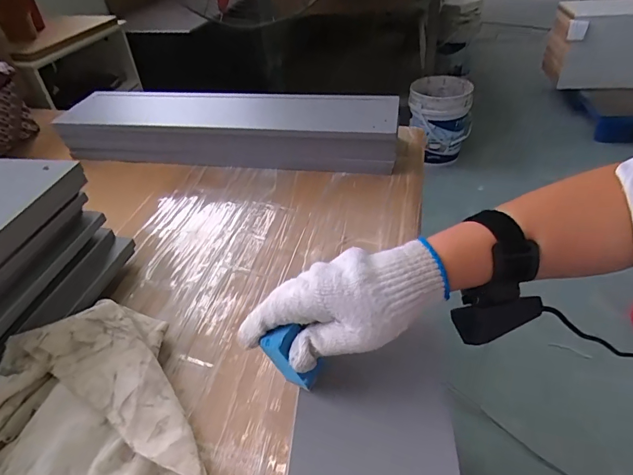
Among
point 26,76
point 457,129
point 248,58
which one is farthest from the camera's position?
point 457,129

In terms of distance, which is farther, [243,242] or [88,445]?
[243,242]

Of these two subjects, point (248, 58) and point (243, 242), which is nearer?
point (243, 242)

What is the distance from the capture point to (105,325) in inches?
14.72

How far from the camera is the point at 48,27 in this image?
115.0cm

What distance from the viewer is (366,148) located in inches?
23.94

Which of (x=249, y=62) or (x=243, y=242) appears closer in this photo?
(x=243, y=242)

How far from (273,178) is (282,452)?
1.363ft

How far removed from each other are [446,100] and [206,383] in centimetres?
206.6

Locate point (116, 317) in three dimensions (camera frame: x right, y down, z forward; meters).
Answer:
(-0.187, 0.075, 0.381)

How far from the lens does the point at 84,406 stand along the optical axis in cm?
33.8

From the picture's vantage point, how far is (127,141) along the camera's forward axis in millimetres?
679

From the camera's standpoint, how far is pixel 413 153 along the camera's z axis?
687mm

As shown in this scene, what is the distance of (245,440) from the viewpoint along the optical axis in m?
0.333

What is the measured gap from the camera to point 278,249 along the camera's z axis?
1.686 ft

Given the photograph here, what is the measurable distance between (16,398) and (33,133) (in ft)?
2.231

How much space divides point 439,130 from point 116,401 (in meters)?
2.179

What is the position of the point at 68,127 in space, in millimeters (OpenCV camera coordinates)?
(-409, -182, 672)

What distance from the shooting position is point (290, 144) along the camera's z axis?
629 millimetres

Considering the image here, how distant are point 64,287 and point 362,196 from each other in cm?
39.9

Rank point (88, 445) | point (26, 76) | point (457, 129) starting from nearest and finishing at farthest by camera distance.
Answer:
point (88, 445) → point (26, 76) → point (457, 129)

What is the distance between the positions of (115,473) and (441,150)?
227.1 centimetres

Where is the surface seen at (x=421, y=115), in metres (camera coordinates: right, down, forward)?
(0.572, -0.659, 2.210)
